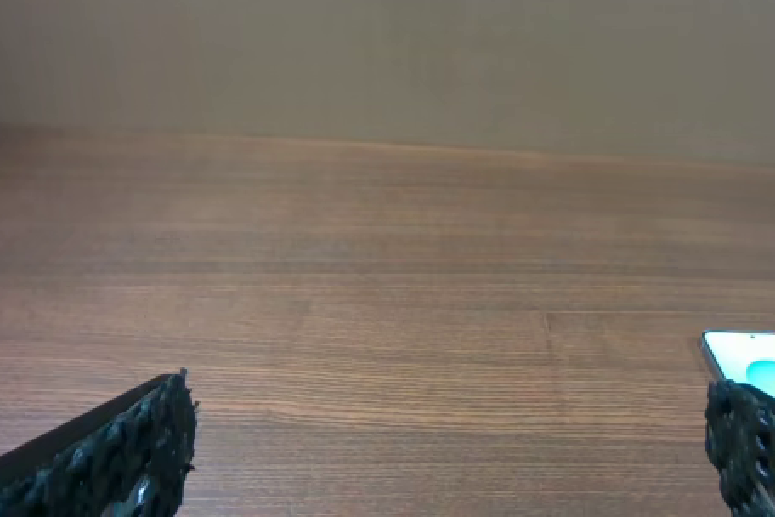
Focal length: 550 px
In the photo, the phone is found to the right of the gripper.
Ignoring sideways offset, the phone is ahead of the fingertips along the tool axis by 0.201 m.
